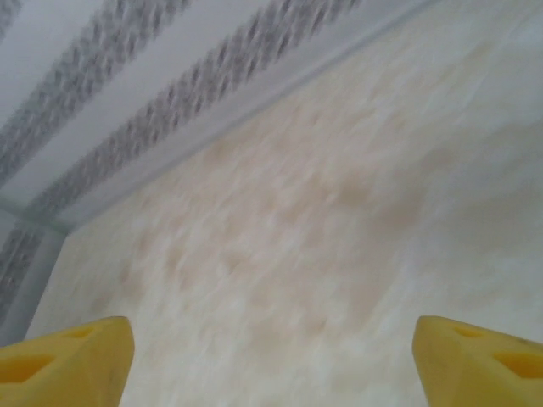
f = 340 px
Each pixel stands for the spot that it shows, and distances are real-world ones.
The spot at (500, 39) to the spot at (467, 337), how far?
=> 35.0 centimetres.
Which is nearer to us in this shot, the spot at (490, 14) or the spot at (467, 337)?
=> The spot at (467, 337).
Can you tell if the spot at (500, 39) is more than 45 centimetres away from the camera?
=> No.
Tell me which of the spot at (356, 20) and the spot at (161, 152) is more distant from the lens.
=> The spot at (161, 152).
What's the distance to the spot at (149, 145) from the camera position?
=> 64.7 centimetres.
